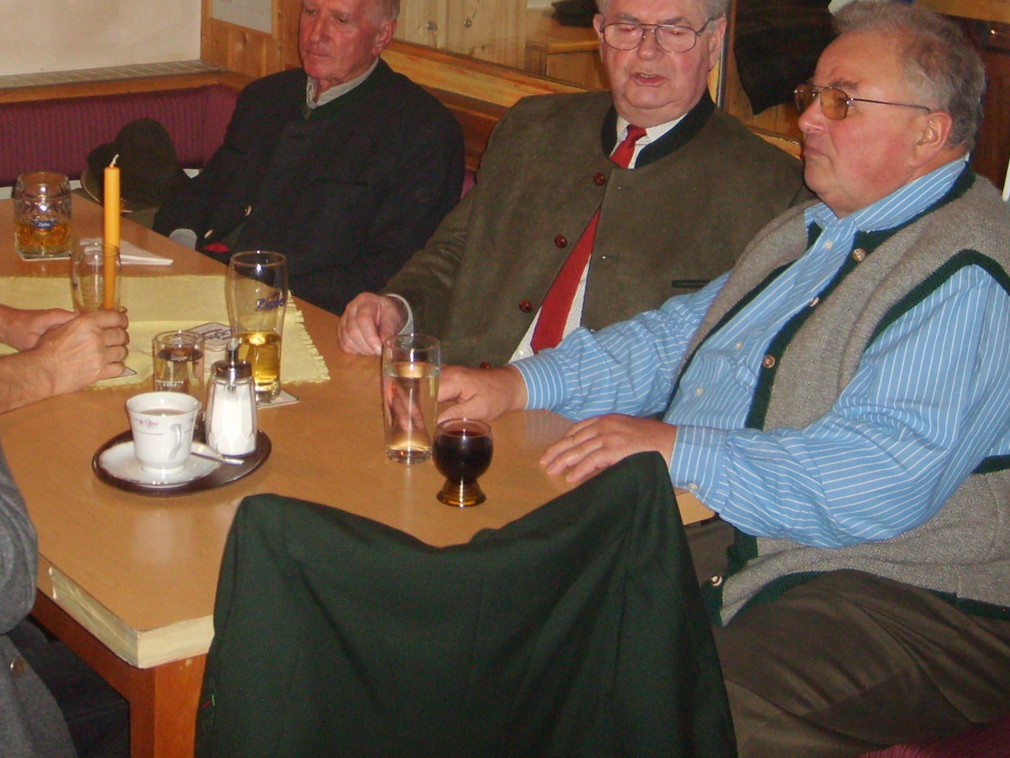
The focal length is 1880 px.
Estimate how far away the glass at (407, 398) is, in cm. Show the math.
Edges: (410, 334), (410, 463)
Real size ≈ 15.5 cm
Size in the image = 463 − 334 = 129 px
Depth = focal length × real size / size in the image = 1880 × 15.5 / 129 = 225.9 cm
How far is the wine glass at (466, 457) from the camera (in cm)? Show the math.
Edges: (463, 418), (463, 507)
Real size ≈ 10.0 cm
Size in the image = 507 − 418 = 89 px
Depth = focal length × real size / size in the image = 1880 × 10.0 / 89 = 211.2 cm
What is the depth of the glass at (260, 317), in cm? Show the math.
Edges: (258, 250), (258, 401)
Real size ≈ 19.8 cm
Size in the image = 401 − 250 = 151 px
Depth = focal length × real size / size in the image = 1880 × 19.8 / 151 = 246.5 cm
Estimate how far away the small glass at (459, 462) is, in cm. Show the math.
Edges: (463, 418), (463, 507)
Real size ≈ 10.0 cm
Size in the image = 507 − 418 = 89 px
Depth = focal length × real size / size in the image = 1880 × 10.0 / 89 = 211.2 cm
